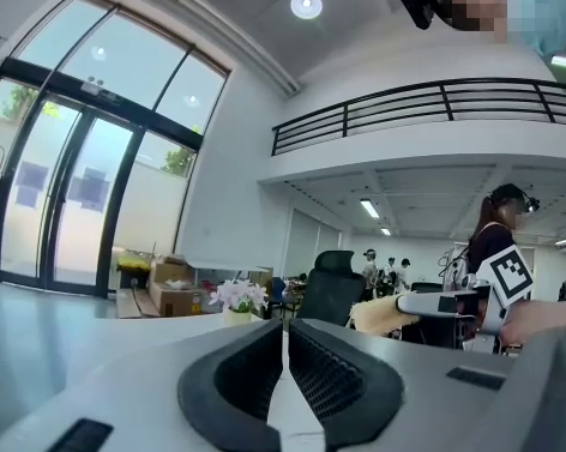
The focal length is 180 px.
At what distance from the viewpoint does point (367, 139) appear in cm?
215.0

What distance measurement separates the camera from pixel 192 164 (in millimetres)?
2696

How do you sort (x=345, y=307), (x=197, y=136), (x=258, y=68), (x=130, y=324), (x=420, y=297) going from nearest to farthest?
(x=420, y=297), (x=130, y=324), (x=345, y=307), (x=197, y=136), (x=258, y=68)

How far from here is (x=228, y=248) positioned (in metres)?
2.95

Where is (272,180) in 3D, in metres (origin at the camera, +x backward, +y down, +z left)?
(-3.265, -0.840, 0.187)

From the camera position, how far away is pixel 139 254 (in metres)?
2.11

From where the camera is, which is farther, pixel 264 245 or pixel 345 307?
pixel 264 245

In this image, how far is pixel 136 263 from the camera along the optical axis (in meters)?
1.91

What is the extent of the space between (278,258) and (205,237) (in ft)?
5.67

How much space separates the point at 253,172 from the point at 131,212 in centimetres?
215.2

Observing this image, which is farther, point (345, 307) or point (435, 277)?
point (435, 277)

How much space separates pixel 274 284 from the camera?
348.5 centimetres

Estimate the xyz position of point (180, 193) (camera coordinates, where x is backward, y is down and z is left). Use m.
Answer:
(-2.588, -0.512, 1.600)

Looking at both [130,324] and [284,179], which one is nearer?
[130,324]

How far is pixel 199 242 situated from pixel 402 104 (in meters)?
3.69

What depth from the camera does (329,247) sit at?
5.60 metres

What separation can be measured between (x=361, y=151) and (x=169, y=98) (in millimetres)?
3052

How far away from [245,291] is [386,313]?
19.81 inches

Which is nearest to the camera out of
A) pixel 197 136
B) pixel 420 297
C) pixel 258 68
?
pixel 420 297

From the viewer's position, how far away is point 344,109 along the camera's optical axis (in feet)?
8.54

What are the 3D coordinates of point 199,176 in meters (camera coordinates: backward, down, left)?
(-2.562, -0.752, 1.265)

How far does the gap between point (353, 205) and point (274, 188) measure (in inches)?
86.34

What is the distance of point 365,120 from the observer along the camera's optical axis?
245.8 cm
